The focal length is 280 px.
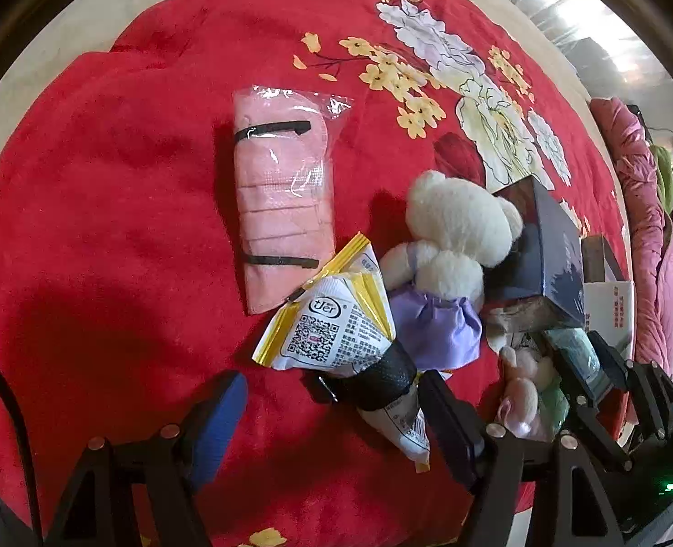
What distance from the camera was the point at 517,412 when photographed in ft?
0.442

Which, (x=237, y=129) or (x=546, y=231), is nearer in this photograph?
(x=237, y=129)

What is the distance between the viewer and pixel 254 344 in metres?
0.110

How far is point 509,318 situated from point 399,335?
82mm

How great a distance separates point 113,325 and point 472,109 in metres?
0.288

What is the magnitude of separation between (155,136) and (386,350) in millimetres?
139

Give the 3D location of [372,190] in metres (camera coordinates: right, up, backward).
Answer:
(0.019, 0.044, -0.141)

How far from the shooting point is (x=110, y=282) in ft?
0.290

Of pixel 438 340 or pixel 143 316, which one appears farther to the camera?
pixel 438 340

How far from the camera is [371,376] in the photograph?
4.00 inches

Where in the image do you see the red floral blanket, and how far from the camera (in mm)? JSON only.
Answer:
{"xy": [109, 210], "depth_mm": 90}

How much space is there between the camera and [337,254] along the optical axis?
122 mm

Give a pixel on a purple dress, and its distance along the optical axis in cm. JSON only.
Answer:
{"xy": [438, 330], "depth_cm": 11.7}

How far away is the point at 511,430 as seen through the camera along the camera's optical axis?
13.0cm

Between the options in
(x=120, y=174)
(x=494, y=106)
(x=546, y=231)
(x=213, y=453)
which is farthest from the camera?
(x=494, y=106)

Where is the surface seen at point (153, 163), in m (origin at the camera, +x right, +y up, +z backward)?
(-0.081, 0.051, -0.098)

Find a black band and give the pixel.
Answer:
[382,378]

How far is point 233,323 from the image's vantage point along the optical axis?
10.8 centimetres

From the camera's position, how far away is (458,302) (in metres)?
0.116
